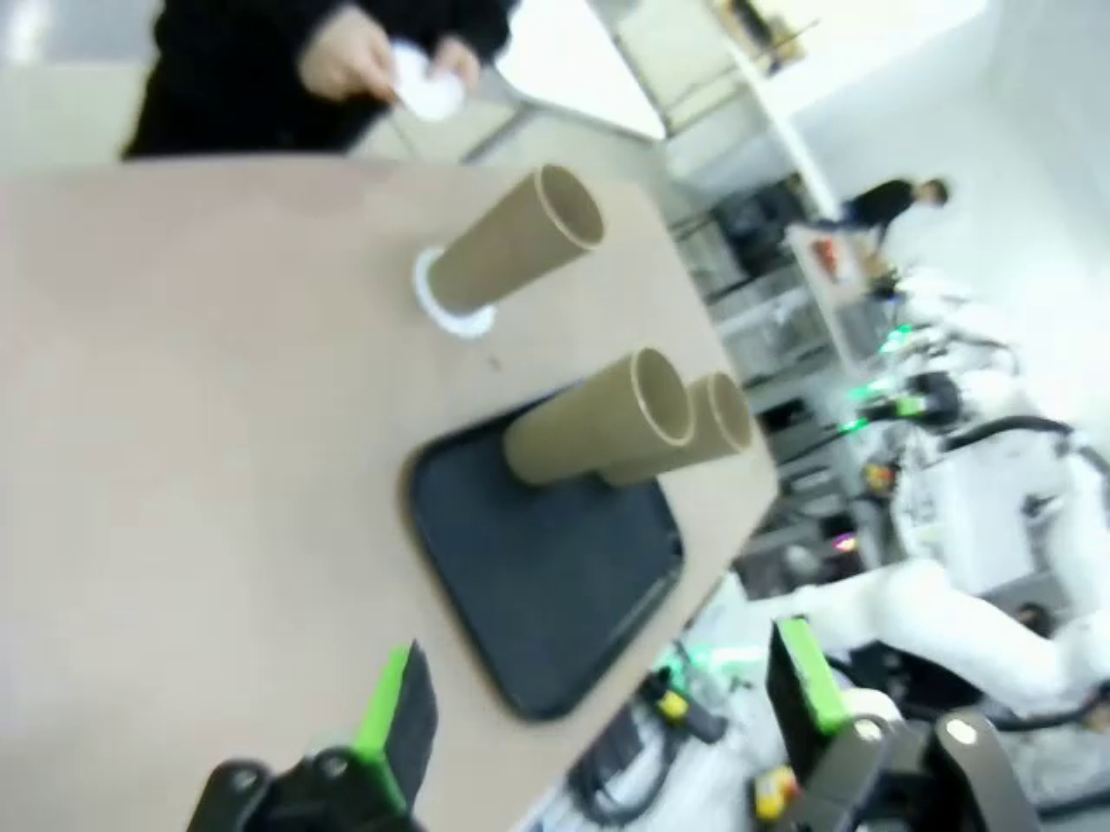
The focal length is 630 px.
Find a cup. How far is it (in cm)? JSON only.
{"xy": [630, 411], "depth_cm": 48.0}
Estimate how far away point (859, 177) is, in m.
4.060
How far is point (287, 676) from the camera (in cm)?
36.1
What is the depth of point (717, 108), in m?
3.455
